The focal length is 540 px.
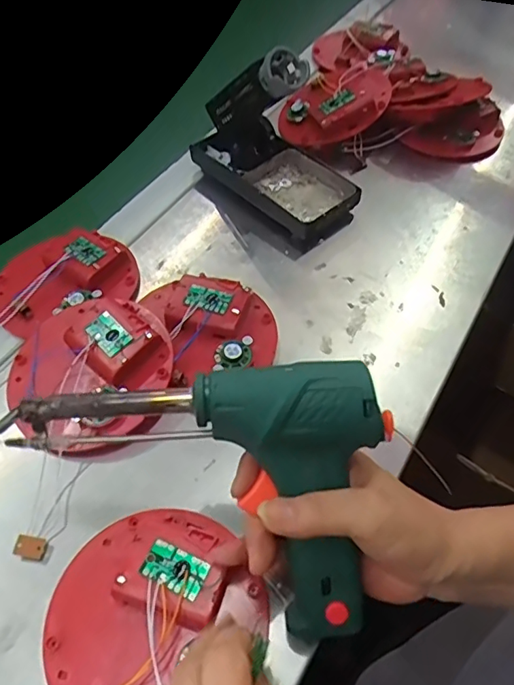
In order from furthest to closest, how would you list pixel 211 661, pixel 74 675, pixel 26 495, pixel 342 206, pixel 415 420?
pixel 342 206 → pixel 415 420 → pixel 26 495 → pixel 74 675 → pixel 211 661

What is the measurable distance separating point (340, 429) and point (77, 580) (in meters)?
0.187

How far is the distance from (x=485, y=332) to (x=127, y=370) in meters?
0.744

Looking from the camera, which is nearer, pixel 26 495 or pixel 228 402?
pixel 228 402

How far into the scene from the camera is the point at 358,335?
0.433 metres

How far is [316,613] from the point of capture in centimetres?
27.6

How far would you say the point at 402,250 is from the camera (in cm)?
49.9

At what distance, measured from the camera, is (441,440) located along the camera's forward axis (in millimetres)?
769

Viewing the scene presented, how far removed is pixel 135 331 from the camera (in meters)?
0.390

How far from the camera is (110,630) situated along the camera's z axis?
11.90 inches

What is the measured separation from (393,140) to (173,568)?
500mm

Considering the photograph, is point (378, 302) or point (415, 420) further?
point (378, 302)

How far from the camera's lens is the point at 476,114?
617mm

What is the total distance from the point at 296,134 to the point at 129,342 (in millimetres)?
351

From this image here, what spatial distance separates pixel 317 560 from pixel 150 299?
0.261 metres

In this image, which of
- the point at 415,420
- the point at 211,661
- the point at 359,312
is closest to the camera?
the point at 211,661

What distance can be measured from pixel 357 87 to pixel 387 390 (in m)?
0.360

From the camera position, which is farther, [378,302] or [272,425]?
[378,302]

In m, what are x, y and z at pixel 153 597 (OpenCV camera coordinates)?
(-0.057, 0.140, 0.294)

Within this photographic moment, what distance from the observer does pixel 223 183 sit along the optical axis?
0.545m

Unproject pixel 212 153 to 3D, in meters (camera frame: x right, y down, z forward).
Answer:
(-0.047, -0.201, 0.571)

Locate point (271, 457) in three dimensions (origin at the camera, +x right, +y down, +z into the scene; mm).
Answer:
(7, 55, 259)

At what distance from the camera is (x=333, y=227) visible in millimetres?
504
